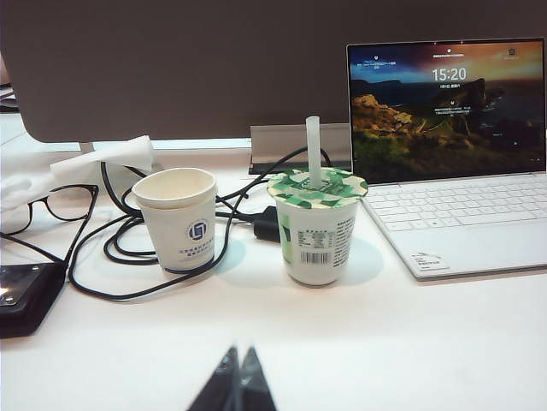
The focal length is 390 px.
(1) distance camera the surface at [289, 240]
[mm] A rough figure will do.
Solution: ~354 mm
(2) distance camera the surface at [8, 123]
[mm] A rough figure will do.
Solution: ~958 mm
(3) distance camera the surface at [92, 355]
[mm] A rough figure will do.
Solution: ~310 mm
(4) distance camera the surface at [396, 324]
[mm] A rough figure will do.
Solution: ~328 mm
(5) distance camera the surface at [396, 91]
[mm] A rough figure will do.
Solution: ~555 mm
